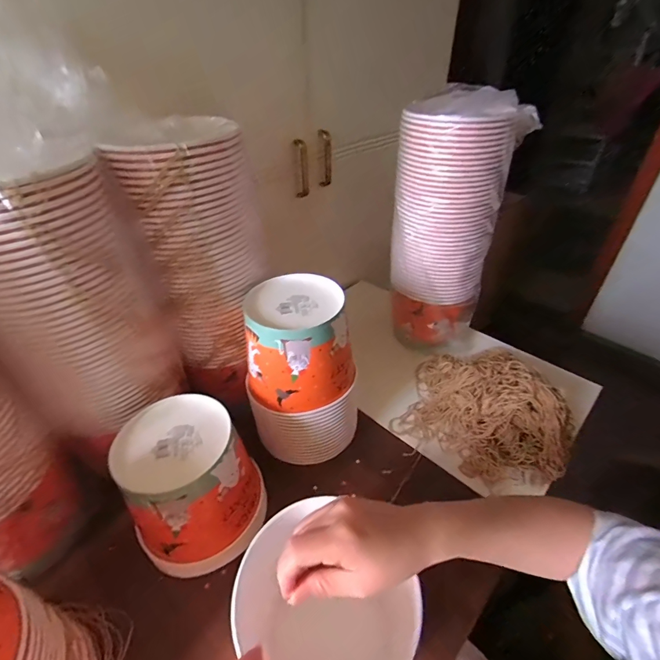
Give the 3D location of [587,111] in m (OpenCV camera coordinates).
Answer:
(0.315, -0.267, 0.454)

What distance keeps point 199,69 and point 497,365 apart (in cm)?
81.2

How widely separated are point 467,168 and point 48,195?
0.513 m

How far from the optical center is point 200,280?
18.43 inches

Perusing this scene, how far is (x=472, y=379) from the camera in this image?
64.1 centimetres

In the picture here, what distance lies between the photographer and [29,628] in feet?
1.050

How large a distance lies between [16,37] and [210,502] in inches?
19.82

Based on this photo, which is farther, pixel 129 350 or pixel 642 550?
pixel 129 350

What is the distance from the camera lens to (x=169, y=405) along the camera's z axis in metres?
0.459

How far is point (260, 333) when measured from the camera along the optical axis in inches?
17.70

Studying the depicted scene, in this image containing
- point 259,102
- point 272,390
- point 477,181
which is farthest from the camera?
point 259,102

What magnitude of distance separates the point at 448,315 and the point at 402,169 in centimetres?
27.5

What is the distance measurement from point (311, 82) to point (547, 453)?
720 millimetres

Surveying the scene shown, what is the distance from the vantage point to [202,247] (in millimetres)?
444

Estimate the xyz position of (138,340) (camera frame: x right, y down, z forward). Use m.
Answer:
(-0.226, 0.012, 0.438)

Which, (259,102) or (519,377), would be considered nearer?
(519,377)

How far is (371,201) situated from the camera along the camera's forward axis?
0.736 m

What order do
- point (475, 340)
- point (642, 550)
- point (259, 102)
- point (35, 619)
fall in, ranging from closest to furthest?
point (642, 550), point (35, 619), point (259, 102), point (475, 340)

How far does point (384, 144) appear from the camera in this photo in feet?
2.092

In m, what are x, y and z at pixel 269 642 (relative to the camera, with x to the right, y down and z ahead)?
(-0.065, 0.335, 0.398)

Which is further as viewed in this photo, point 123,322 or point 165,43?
point 165,43

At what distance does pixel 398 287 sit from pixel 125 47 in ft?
2.412

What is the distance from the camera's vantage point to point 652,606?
0.877 feet
